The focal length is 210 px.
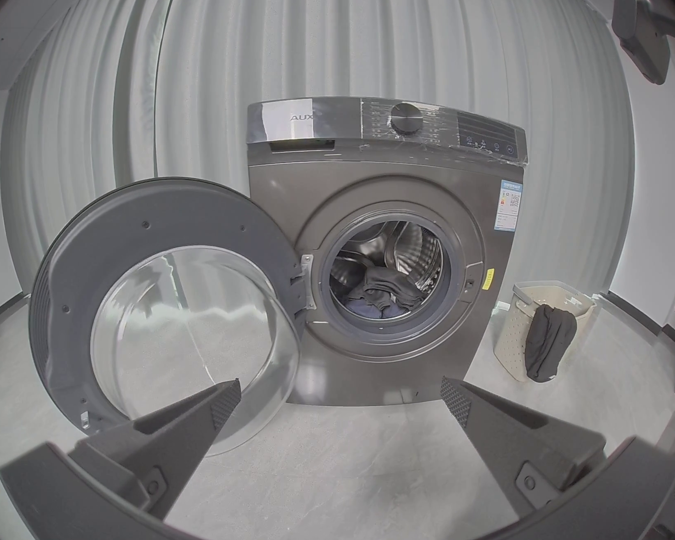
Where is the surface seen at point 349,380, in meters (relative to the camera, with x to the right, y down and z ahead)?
(0.034, 0.318, 0.574)

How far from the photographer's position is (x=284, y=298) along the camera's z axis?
1.270 feet

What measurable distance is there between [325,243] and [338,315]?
0.580ft

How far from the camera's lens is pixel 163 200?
19.3cm

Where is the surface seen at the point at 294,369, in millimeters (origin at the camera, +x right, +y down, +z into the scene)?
(-67, 156, 311)

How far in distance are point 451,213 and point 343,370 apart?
1.573ft

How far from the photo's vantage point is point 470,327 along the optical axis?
506 millimetres

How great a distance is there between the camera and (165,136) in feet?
2.428

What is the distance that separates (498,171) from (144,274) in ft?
2.028

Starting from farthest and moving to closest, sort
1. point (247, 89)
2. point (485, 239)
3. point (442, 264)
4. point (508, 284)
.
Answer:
point (508, 284) > point (247, 89) > point (442, 264) > point (485, 239)

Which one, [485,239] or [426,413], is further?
[426,413]

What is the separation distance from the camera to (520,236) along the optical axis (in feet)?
3.382

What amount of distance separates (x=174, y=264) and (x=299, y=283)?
228mm

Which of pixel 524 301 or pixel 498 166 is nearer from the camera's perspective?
pixel 498 166

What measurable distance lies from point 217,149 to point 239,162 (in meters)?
0.132

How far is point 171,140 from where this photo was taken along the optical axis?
76.2cm

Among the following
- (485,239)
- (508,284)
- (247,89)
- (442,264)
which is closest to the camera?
(485,239)

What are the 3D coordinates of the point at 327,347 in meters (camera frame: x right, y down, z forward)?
(-0.025, 0.198, 0.526)

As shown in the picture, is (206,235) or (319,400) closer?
(206,235)

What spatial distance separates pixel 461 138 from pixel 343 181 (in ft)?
0.807

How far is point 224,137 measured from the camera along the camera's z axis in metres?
0.808

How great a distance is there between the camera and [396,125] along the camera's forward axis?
32.3 cm

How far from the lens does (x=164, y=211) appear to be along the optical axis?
7.77 inches
